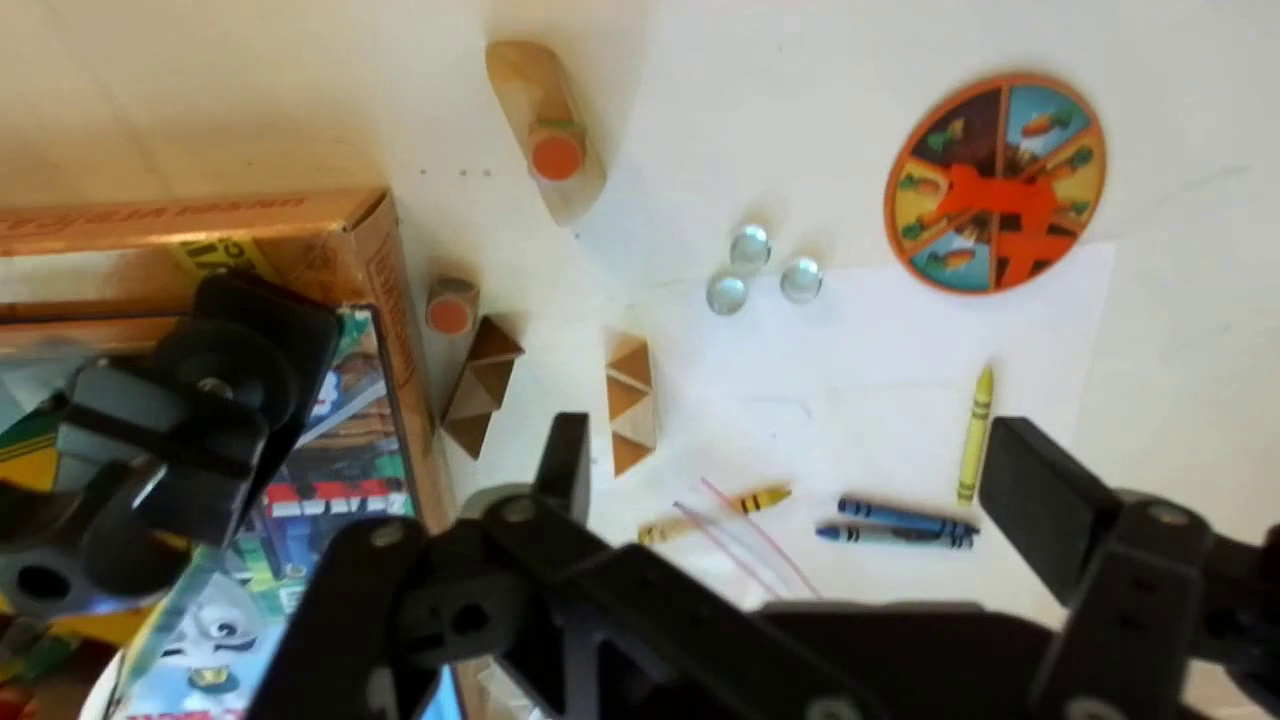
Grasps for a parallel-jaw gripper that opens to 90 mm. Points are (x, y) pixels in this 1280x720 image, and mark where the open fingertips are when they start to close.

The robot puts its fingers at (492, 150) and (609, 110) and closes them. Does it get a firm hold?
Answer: Yes

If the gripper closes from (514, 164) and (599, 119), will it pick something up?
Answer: Yes

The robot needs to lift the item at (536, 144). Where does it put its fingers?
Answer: [[499, 161], [611, 115]]

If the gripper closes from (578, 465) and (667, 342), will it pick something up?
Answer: No

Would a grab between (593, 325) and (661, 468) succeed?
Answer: Yes

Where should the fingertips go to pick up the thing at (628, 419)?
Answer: [[586, 408], [672, 402]]

